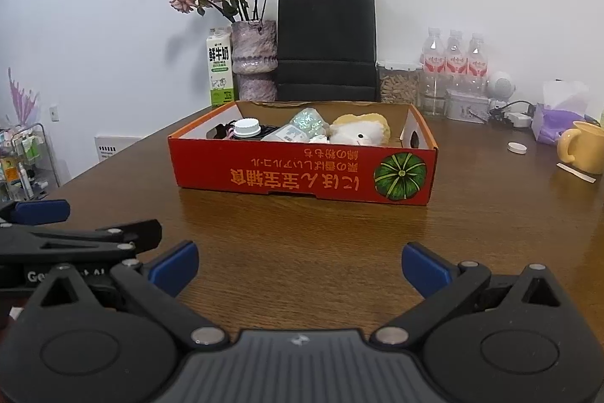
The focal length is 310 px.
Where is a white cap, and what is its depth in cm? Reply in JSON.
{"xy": [245, 126], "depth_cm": 47.0}
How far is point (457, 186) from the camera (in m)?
0.396
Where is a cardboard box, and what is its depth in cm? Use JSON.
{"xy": [395, 172], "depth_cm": 34.3}
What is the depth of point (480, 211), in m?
0.335
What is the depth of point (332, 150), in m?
0.346
